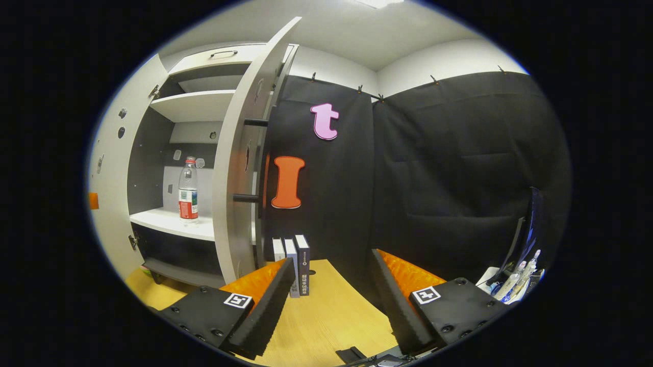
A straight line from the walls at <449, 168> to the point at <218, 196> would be 975 mm long.
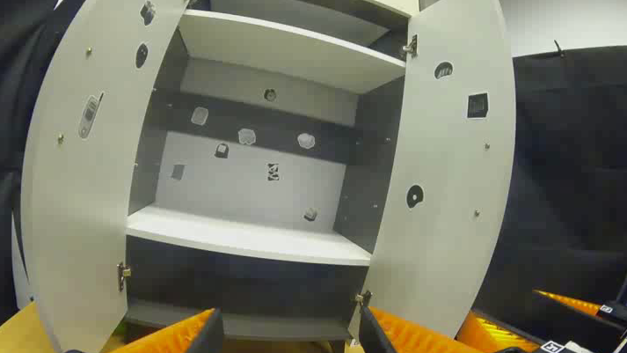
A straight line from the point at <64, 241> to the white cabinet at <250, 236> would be 364 mm long.
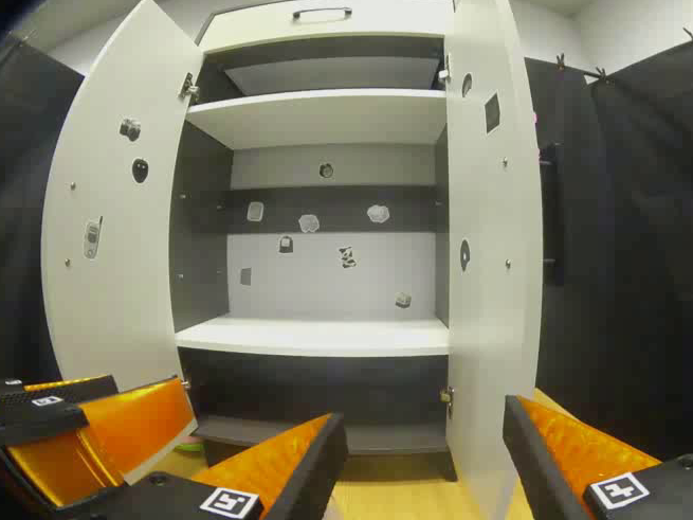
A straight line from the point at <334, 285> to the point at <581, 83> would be 1385 mm long.
